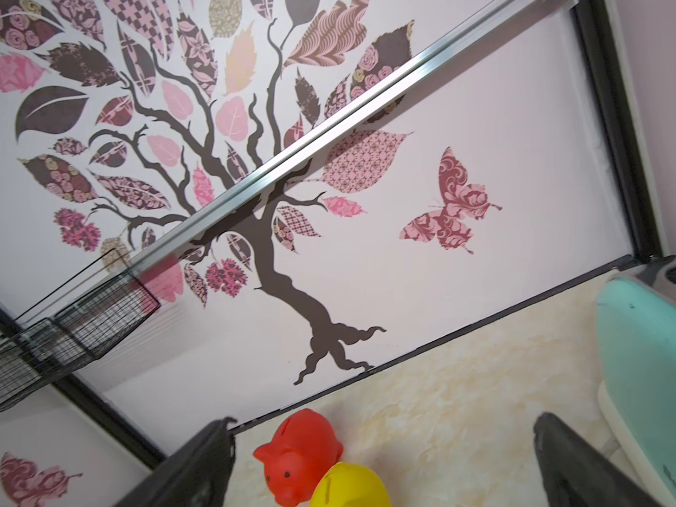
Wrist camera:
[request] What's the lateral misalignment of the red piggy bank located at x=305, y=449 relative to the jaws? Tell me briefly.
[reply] Roughly 4.5 inches to the left for the red piggy bank located at x=305, y=449.
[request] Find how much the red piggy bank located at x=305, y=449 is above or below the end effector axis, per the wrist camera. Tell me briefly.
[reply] A correction of 13.7 inches down.
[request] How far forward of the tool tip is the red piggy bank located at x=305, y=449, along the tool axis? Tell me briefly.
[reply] Around 9.0 inches forward.
